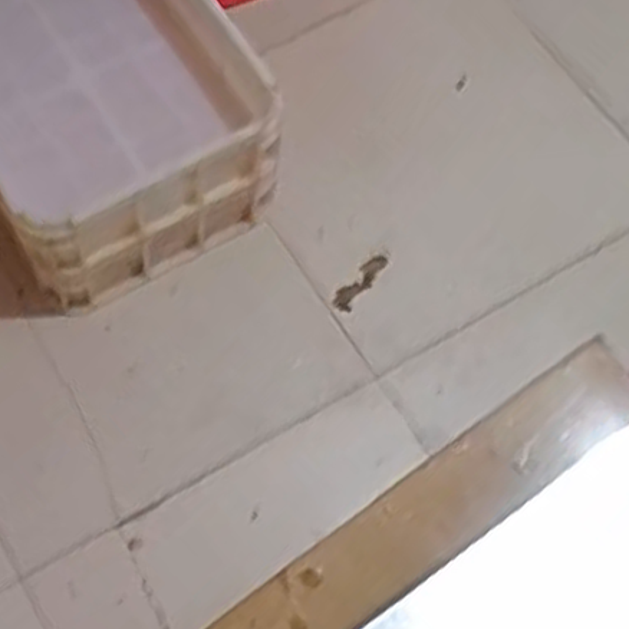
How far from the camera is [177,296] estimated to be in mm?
1516

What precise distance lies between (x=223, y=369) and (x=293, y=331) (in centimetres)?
12.2

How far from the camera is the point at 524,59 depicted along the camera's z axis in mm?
1730

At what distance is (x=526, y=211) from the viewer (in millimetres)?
1594

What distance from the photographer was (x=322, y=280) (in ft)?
5.092

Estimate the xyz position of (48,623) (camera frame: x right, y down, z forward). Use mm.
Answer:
(-354, 413, 1293)

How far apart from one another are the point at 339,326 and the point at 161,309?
270mm

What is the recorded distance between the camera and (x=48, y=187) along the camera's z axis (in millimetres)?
1387

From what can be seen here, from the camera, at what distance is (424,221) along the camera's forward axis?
1608 mm

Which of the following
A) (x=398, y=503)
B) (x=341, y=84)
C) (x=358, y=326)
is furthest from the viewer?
(x=341, y=84)

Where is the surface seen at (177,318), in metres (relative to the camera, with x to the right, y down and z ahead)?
(-0.208, 0.006, 1.501)

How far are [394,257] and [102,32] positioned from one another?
1.841 feet

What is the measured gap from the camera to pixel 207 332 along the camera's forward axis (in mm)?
1496

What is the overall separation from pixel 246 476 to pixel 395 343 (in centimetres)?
29.4

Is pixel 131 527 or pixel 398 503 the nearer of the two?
pixel 398 503

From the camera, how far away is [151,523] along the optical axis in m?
1.366

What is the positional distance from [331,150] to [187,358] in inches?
17.47

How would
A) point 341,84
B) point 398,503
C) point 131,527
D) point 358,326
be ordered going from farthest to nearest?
point 341,84 → point 358,326 → point 131,527 → point 398,503

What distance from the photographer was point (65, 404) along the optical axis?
56.11 inches

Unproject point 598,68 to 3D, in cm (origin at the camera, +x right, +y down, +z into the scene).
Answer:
(46.6, -40.9, 173.1)

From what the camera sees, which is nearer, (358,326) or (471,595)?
(471,595)

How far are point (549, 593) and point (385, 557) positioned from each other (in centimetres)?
18.4

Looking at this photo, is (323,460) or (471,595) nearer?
(471,595)
